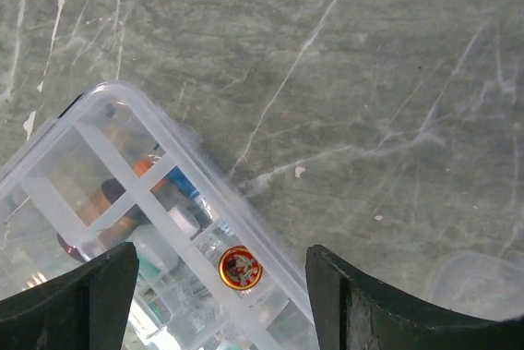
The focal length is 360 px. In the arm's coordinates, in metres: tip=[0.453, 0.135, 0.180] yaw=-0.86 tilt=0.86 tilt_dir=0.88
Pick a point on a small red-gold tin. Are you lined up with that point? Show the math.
Small red-gold tin: pixel (239, 268)
Going straight down, the gripper lands at: (245, 235)
Offset right in the image ~ -0.006 m
Offset up in the image ~ -0.021 m
Image right, in the arm's axes = (cos(yaw), sin(yaw)) = (cos(-0.86), sin(-0.86)) = (0.652, -0.758)
Image up, in the arm's axes = (-sin(yaw), cos(yaw)) = (0.758, 0.652)
Move = offset right * image right + offset up * image up = -0.006 * (0.652, -0.758) + (-0.021) * (0.758, 0.652) = (-0.020, -0.009) m
New position = tip + move = (0.453, 0.135) + (-0.020, -0.009) = (0.433, 0.126) m
Distance to move = sqrt((-0.020)**2 + (-0.009)**2) = 0.022 m
Lined up (within 0.02 m)? 0.022 >= 0.02, so no
